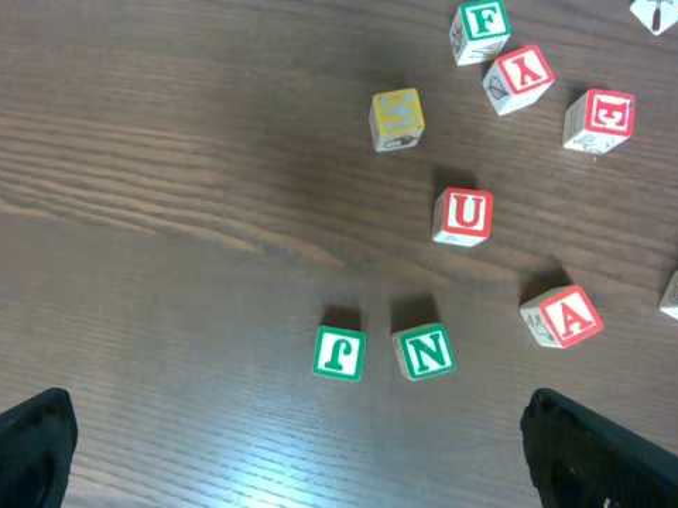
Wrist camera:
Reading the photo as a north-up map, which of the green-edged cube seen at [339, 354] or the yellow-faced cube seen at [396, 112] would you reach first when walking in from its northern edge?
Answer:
the yellow-faced cube
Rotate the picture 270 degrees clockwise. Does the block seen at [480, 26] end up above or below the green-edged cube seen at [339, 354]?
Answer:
above
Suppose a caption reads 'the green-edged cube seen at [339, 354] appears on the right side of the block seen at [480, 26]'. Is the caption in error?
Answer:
yes
